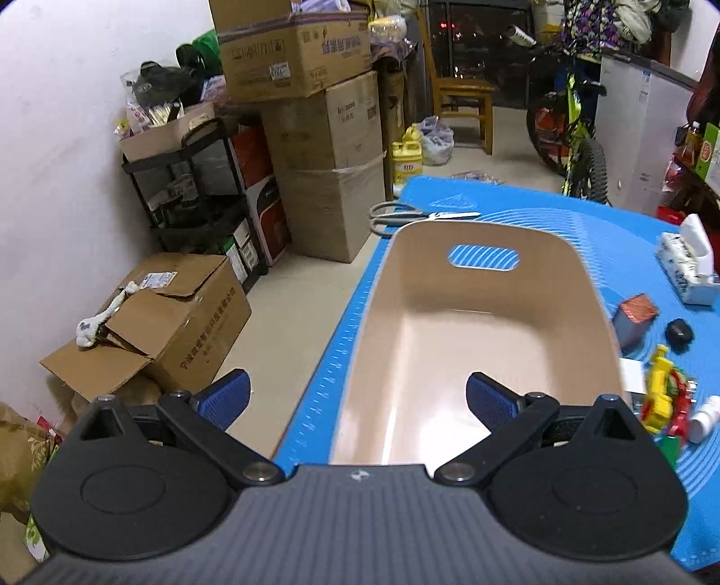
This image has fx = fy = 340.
<question>What's the distance to the blue mat located at (x=585, y=234) from the camera position? I need it in m. Number only.</question>
<answer>0.481</answer>
<question>Who's closer to the camera, the surface at (x=583, y=146) or the surface at (x=326, y=404)?</question>
<answer>surface at (x=326, y=404)</answer>
<question>Which of these two is further from the camera: the surface at (x=439, y=65), the surface at (x=340, y=226)?</question>
<answer>surface at (x=439, y=65)</answer>
<question>From the camera, how far is the surface at (x=478, y=550)? I need it in m. Number only.</question>
<answer>0.038</answer>
<question>What's the camera's distance to the surface at (x=465, y=423)? I need it in m. Number only.</question>
<answer>0.291</answer>
<question>For the log: distance between the surface at (x=583, y=146) and the blue mat located at (x=585, y=234)? I need it in m. Number only.</question>
<answer>0.633</answer>
